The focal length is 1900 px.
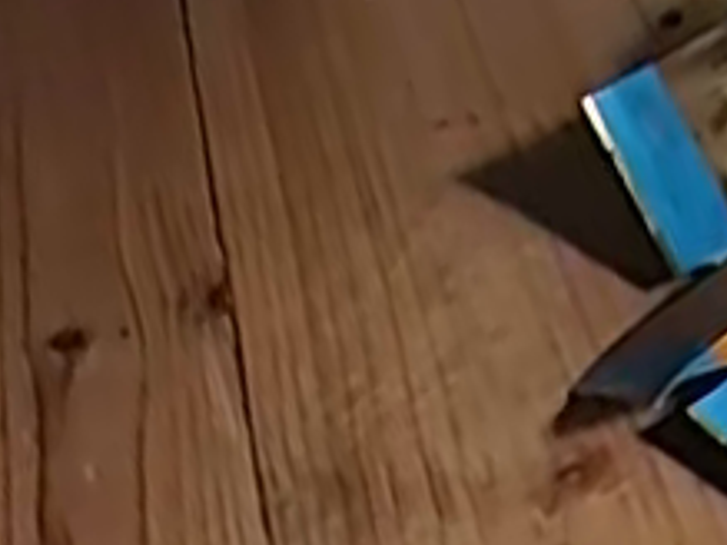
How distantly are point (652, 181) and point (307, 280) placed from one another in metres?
0.104

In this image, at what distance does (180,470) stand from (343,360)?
0.059 metres

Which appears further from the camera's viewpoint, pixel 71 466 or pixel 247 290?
pixel 247 290

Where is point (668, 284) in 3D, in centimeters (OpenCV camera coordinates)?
(8.6, 0.3, 53.5)

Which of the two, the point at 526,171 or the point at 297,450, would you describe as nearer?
the point at 297,450

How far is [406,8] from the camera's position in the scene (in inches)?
26.50

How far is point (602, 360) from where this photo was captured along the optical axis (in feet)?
1.690

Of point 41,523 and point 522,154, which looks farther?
point 522,154

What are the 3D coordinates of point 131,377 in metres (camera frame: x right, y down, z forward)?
(-0.064, 0.029, 0.521)

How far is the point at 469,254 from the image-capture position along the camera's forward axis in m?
0.563

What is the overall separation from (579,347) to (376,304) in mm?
61

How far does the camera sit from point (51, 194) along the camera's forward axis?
653 mm

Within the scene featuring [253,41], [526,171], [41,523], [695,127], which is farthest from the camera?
[253,41]

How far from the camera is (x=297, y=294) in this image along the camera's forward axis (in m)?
0.554

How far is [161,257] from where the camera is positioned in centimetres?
57.4

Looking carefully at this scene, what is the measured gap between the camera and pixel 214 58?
710mm

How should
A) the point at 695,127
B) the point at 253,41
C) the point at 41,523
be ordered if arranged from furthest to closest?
the point at 253,41 → the point at 695,127 → the point at 41,523

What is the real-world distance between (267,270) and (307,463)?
0.093m

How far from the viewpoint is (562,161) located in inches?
22.78

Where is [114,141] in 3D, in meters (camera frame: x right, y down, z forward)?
(-0.088, -0.046, 0.672)

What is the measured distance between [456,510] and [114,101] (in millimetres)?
273

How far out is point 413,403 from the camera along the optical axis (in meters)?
0.506
